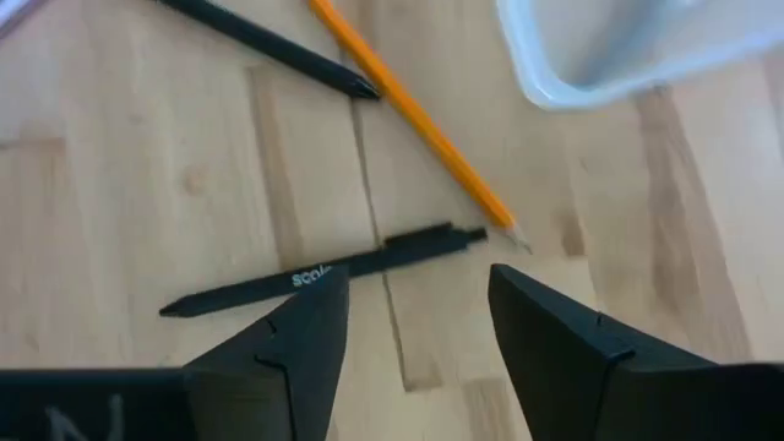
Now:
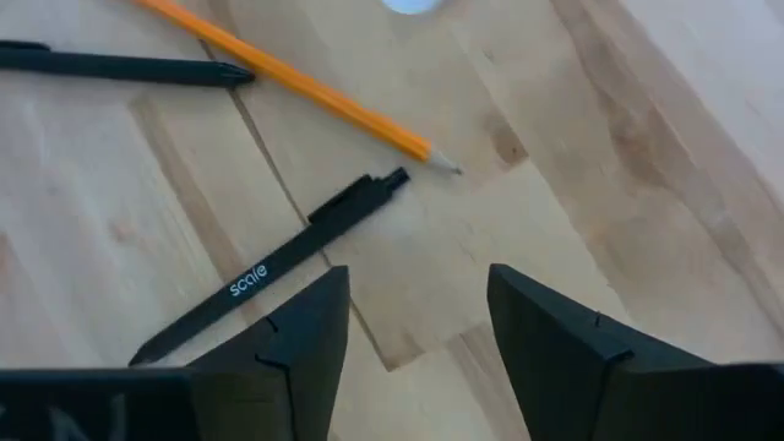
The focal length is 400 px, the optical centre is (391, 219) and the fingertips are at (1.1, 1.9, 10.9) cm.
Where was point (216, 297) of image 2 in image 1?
[273, 279]
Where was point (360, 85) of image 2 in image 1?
[468, 142]
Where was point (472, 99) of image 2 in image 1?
[556, 195]
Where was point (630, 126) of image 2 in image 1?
[669, 260]
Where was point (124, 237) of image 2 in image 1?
[194, 189]
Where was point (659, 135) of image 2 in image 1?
[687, 275]
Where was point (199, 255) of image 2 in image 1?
[264, 233]
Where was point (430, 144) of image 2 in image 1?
[512, 216]
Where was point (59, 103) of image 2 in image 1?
[173, 40]
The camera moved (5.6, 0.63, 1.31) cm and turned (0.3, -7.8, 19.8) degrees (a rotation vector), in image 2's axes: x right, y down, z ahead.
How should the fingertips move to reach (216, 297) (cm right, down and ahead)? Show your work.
In image 1: (273, 279)
Lens distortion: small
Corrected for the turn = (273, 279) rotated by (-0.3, 7.8, -19.8) degrees = (356, 306)
Parallax in x = 356 - 216 = 140 px
Pixels from centre = 356 - 391 = -35 px
Depth = (focal length * move right - pixels from centre * move ahead) / parallax = (400 * 5.6 - (-35) * 1.31) / 140 = (2240 - (-45.85)) / 140 = 2285.85 / 140 = 16.3 cm
Right of the camera = (x - centre x) * depth / focal length = (216 - 391) * 16.3 / 400 = -7.1 cm
Down from the camera = (y - centre y) * depth / focal length = (297 - 219) * 16.3 / 400 = 3.2 cm
Offset = (right, down, depth) - fingertips = (-7.1, 3.2, 16.3) - (1.1, 1.9, 10.9) = (-8.2, 1.3, 5.4) cm
Between the fingers? no
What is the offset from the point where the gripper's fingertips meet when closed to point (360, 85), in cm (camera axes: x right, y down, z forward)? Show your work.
In image 1: (468, 142)
Lens distortion: small
Corrected for the turn = (468, 142) rotated by (-0.3, 7.8, -19.8) degrees = (493, 110)
Parallax in x = 493 - 360 = 133 px
Pixels from centre = 493 - 391 = 102 px
Depth = (focal length * move right - pixels from centre * move ahead) / parallax = (400 * 5.6 - 102 * 1.31) / 133 = (2240 - 133.62) / 133 = 2106.38 / 133 = 15.8 cm
Right of the camera = (x - centre x) * depth / focal length = (360 - 391) * 15.8 / 400 = -1.2 cm
Down from the camera = (y - centre y) * depth / focal length = (85 - 219) * 15.8 / 400 = -5.3 cm
Offset = (right, down, depth) - fingertips = (-1.2, -5.3, 15.8) - (1.1, 1.9, 10.9) = (-2.3, -7.2, 4.9) cm
Between the fingers? no
